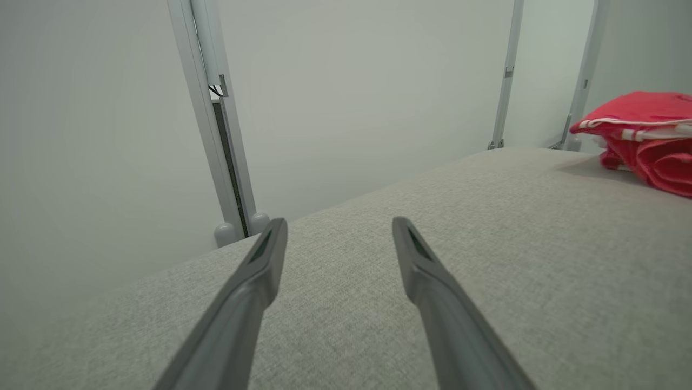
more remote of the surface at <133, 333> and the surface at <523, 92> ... the surface at <523, 92>
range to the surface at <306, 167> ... 60.1 centimetres
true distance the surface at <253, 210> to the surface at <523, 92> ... 114.9 centimetres
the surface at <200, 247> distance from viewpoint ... 51.5 centimetres
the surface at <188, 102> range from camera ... 43.0 centimetres
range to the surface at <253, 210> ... 56.3 centimetres
